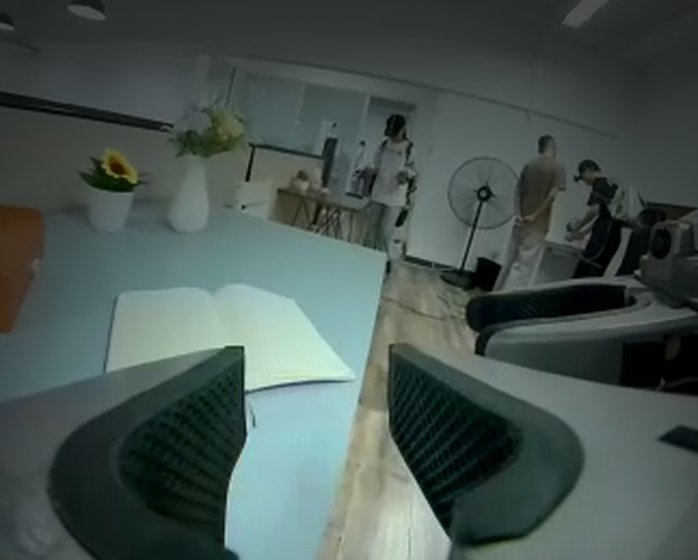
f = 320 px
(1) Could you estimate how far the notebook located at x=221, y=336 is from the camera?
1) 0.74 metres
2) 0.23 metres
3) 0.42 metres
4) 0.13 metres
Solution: 3
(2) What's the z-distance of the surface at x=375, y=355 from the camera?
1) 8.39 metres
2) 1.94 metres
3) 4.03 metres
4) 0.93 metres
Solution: 2
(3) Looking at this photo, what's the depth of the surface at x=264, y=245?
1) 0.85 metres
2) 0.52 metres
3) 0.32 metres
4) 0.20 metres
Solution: 1
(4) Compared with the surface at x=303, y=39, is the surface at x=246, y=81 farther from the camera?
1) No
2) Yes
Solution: 2
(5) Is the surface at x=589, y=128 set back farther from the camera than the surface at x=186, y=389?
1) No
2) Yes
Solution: 2
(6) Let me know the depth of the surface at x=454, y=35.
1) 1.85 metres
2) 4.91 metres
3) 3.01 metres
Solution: 3
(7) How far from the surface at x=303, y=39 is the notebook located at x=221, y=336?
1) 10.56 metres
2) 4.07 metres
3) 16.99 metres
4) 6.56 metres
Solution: 2
